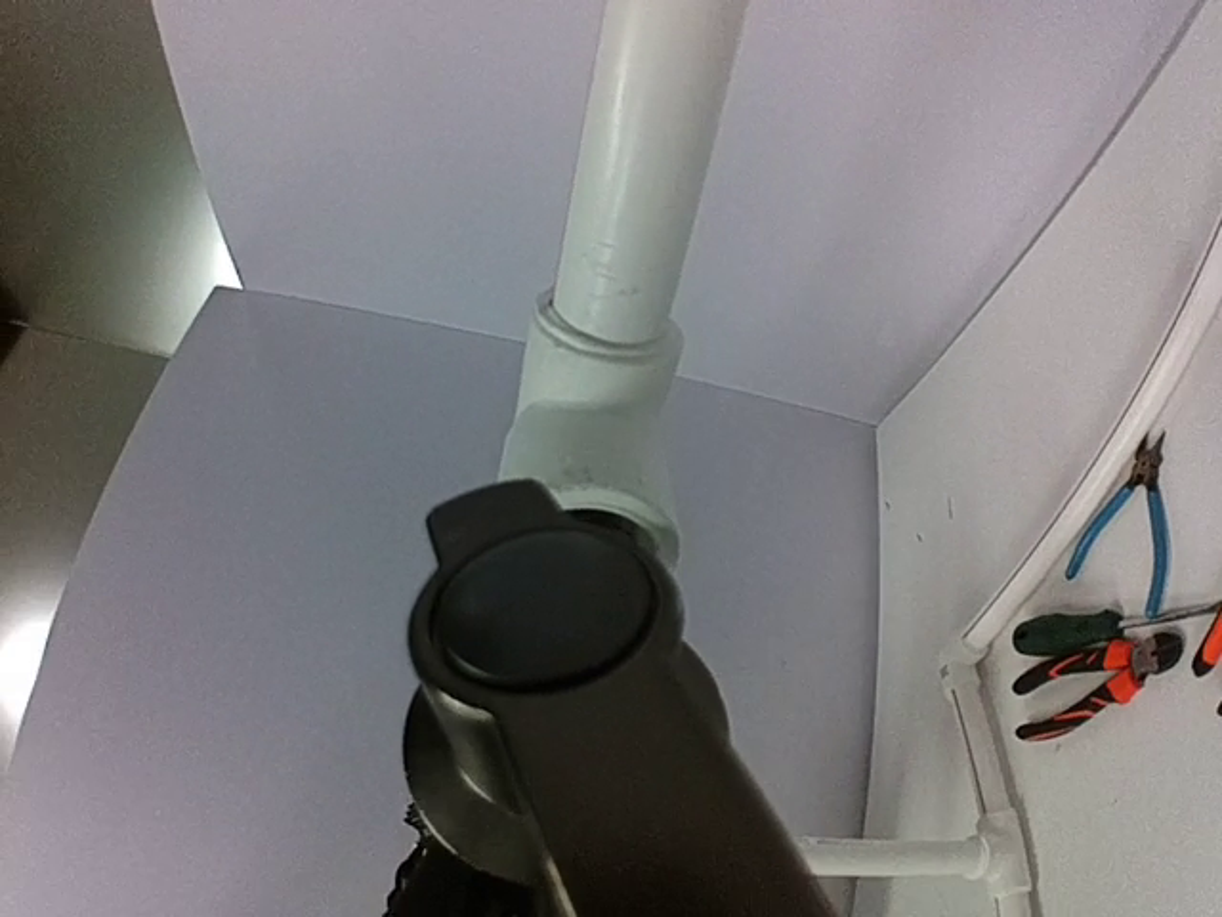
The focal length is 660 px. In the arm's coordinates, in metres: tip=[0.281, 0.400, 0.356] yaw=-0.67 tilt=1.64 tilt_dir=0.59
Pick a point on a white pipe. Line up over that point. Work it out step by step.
White pipe: pixel (829, 858)
Going straight down, the gripper lands: right of the image
Gap right in the image ≈ -0.188 m
Gap up in the image ≈ 0.210 m
Image right, in the arm's axes = (cos(yaw), sin(yaw)) = (cos(-0.67), sin(-0.67)) = (0.784, -0.621)
Image up, in the arm's axes = (-sin(yaw), cos(yaw)) = (0.621, 0.784)
Move = gap right × image right + gap up × image up = -0.188 × (0.784, -0.621) + 0.210 × (0.621, 0.784) = (-0.017, 0.281) m
Goal = tip + move = (0.281, 0.400) + (-0.017, 0.281) = (0.264, 0.681) m
Length of the move = √((-0.017)² + 0.281²) = 0.282 m
Lined up already (within 0.02 m)? 0.282 ≥ 0.02, so no
